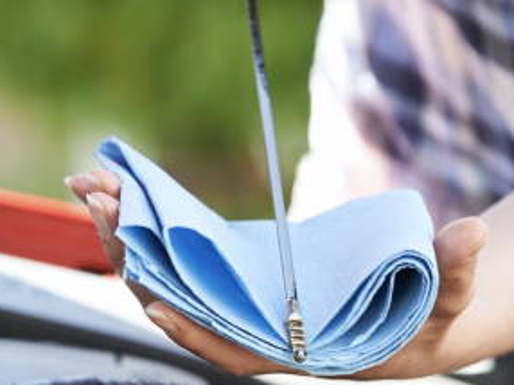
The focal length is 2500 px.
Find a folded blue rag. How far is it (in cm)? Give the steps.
Location: (247, 283)
Edge pixels: (121, 229), (430, 308)
Apparent size = √((430 − 121)² + (308 − 229)²) = 319 px
Actual size ≈ 13.4 cm
Distance from the camera = focal length × actual size / apparent size = 2500 × 13.4 / 319 = 105.0 cm
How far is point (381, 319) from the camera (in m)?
1.047
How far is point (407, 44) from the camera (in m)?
1.694
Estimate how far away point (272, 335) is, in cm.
103.4
